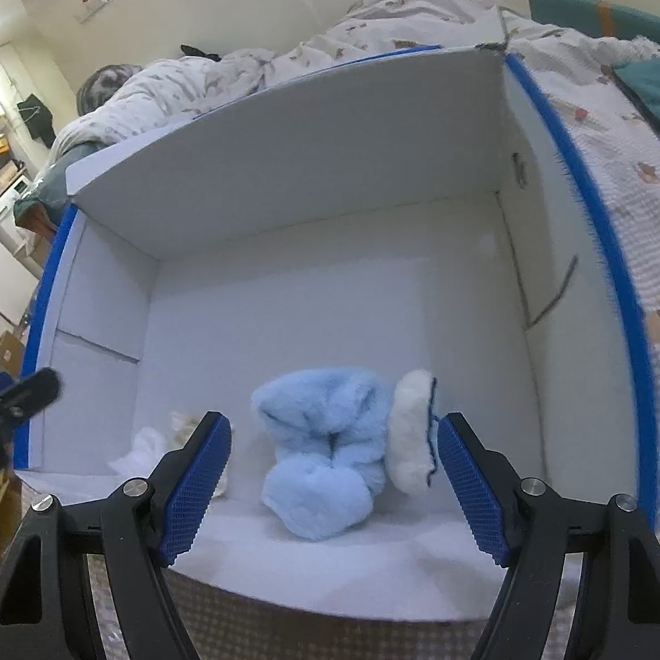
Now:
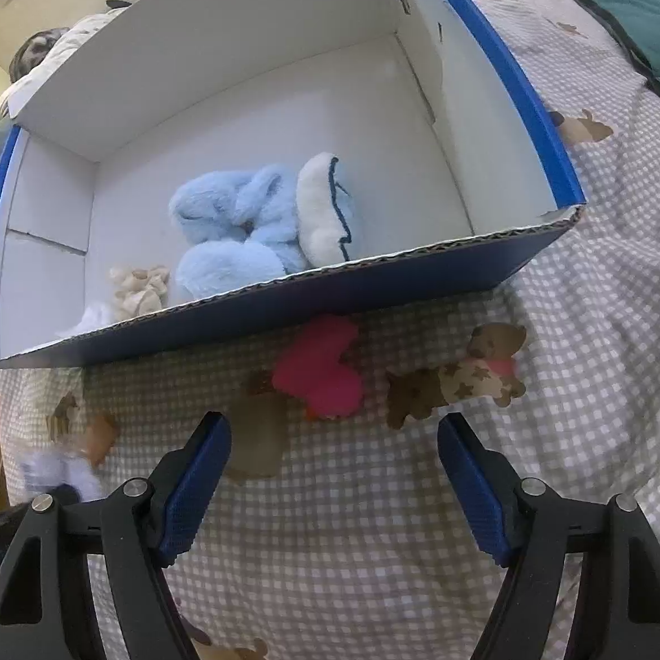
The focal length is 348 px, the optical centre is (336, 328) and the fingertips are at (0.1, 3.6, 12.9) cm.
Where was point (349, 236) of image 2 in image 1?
[435, 468]
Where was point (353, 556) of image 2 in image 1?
out of view
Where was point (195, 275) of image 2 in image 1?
[286, 505]
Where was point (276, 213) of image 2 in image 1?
[366, 435]
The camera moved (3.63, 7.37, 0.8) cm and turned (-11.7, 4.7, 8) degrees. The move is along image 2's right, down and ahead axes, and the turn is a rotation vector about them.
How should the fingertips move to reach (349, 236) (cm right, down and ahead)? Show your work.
Match in image 1: (435, 468)
Lens distortion: too large to triangulate
Estimated depth ≈ 16.2 cm
Right of the camera = (x − centre x) × depth / focal length = (349 − 336) × 16.2 / 348 = 0.6 cm
Down from the camera = (y − centre y) × depth / focal length = (236 − 328) × 16.2 / 348 = -4.3 cm
Offset = (right, down, depth) − fingertips = (0.6, -4.3, 16.2) − (0.1, 3.6, 12.9) = (0.5, -7.9, 3.3) cm
Is that point where the fingertips would close? no
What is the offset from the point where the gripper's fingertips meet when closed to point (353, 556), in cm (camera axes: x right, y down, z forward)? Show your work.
Match in image 1: out of view, so can't triangulate
Estimated depth ≈ 12.2 cm
Right of the camera ≈ 0.7 cm
Down from the camera ≈ 9.5 cm
Offset = (right, down, depth) − fingertips = (0.7, 9.5, 12.2) − (0.1, 3.6, 12.9) = (0.6, 5.9, -0.7) cm
Is that point where the fingertips would close? no
